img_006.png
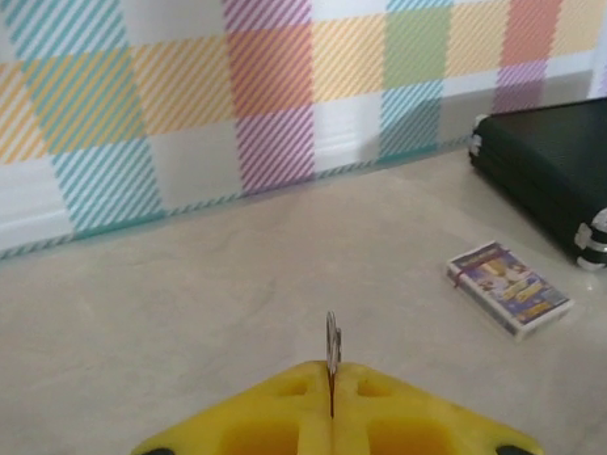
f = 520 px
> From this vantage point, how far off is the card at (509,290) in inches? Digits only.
16.1
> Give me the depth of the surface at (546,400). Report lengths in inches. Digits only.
13.8
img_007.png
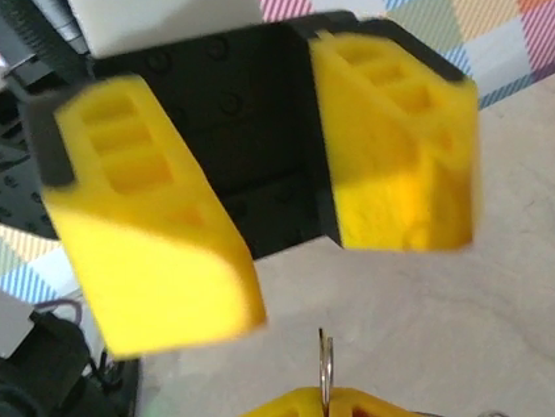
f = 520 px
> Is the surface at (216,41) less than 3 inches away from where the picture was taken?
no
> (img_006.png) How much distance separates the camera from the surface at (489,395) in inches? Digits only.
14.0
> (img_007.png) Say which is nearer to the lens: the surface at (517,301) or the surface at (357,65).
surface at (357,65)
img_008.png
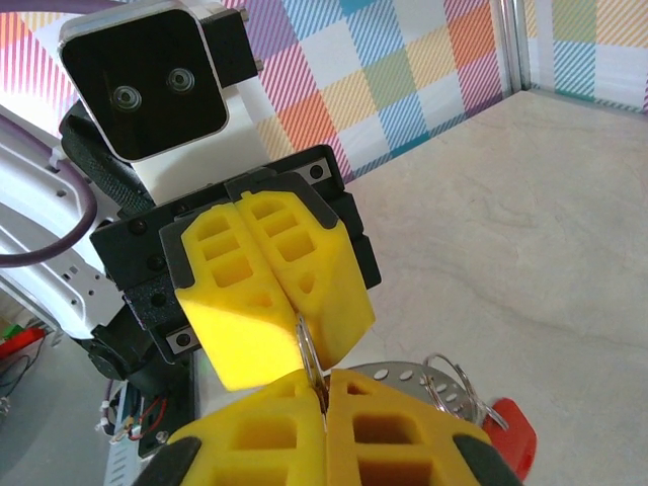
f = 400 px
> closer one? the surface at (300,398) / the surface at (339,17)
surface at (300,398)
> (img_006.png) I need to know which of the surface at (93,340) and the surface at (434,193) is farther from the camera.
surface at (434,193)
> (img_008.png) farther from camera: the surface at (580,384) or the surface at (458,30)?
surface at (458,30)
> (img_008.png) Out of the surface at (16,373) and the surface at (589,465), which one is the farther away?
surface at (16,373)
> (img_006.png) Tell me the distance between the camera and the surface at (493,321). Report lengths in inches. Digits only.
15.9
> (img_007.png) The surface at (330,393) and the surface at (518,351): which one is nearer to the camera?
surface at (330,393)
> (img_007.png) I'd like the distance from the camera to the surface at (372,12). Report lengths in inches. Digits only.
26.4
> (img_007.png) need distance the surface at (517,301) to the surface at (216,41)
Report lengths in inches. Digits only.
14.7
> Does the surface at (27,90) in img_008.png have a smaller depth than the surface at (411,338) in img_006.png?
no
